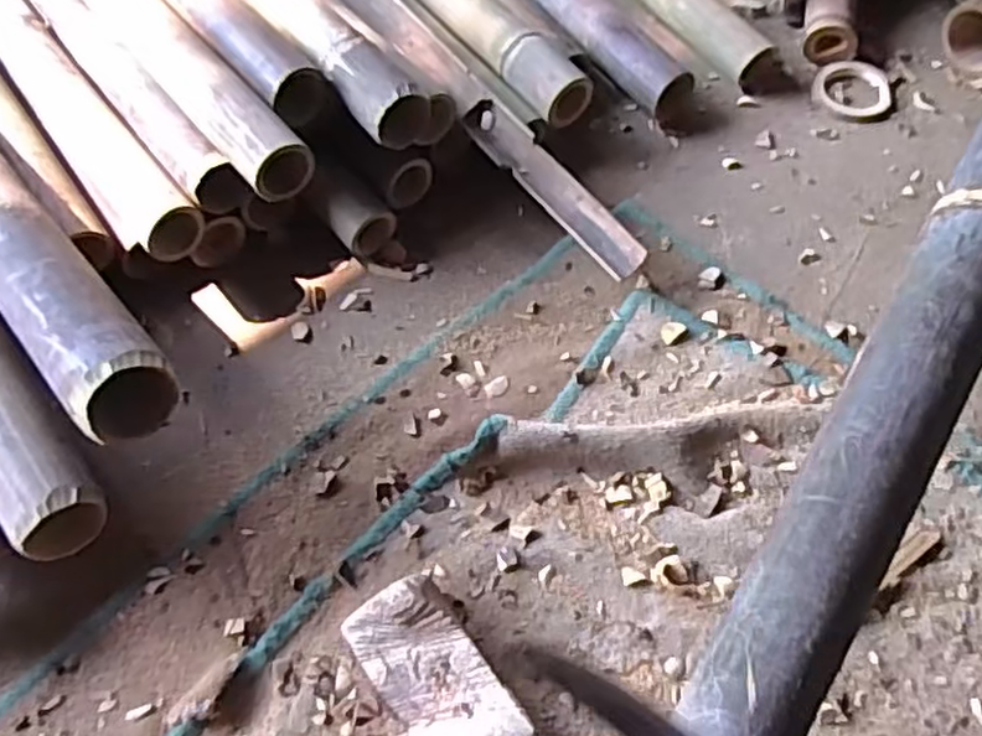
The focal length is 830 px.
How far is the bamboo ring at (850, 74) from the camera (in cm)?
85.6
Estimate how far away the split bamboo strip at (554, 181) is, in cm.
75.3
